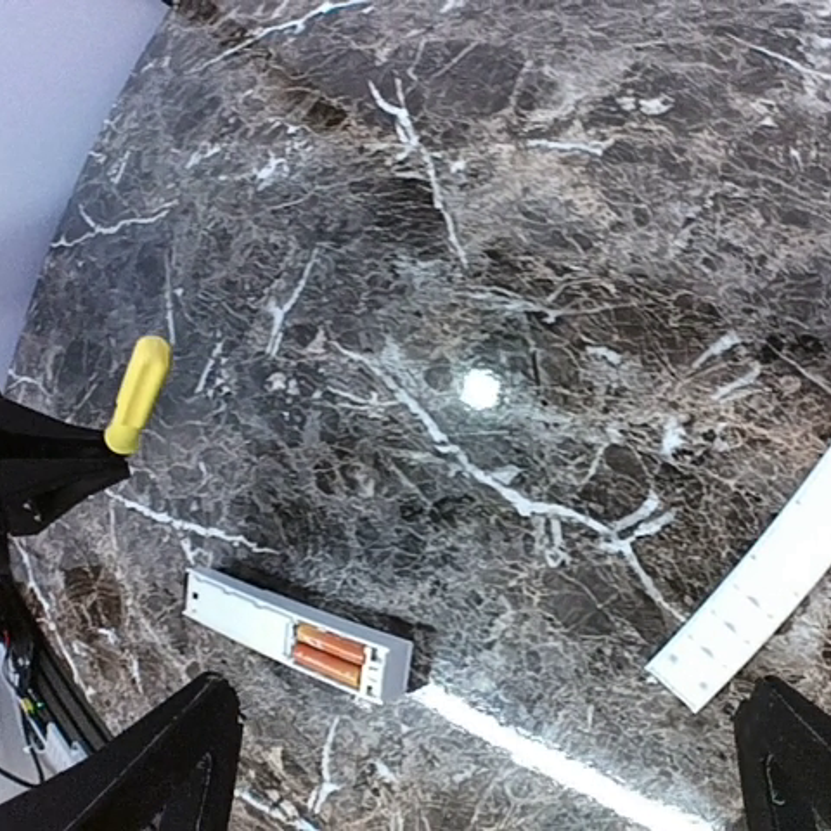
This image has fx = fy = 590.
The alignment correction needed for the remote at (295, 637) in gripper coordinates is 9.8 cm to the left and 13.2 cm down.
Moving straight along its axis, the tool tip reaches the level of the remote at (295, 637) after 13.7 cm.
